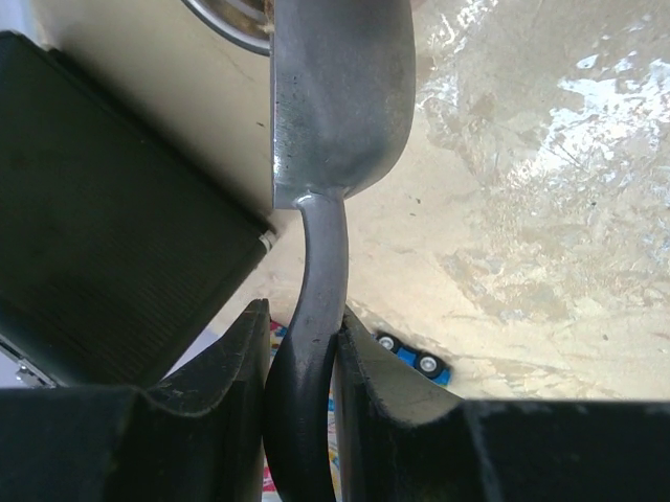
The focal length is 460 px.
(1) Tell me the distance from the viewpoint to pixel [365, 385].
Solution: around 0.084 metres
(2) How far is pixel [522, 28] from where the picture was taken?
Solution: around 0.202 metres
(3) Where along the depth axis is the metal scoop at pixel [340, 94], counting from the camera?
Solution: around 0.111 metres
